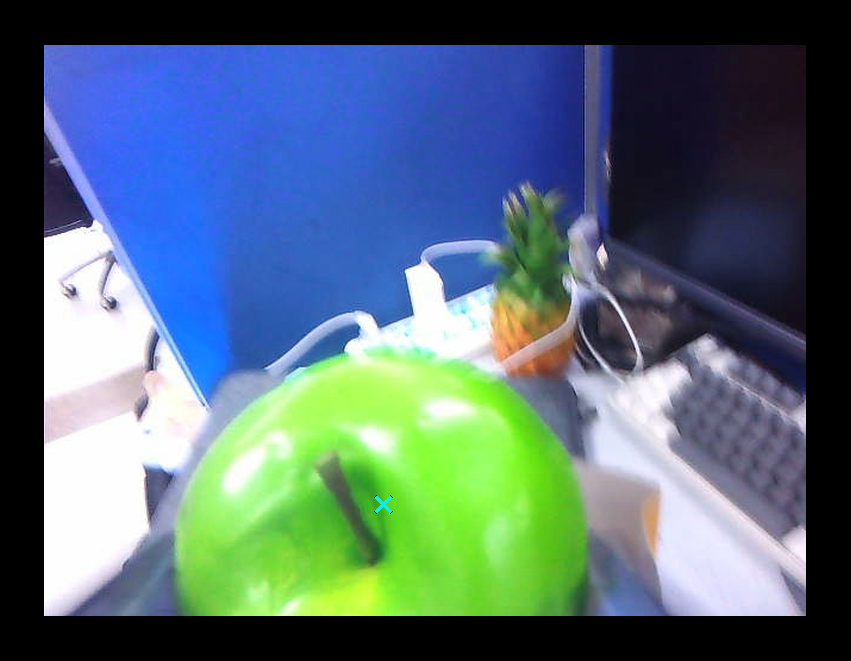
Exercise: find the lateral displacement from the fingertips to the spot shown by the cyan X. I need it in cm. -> right: 0.2cm
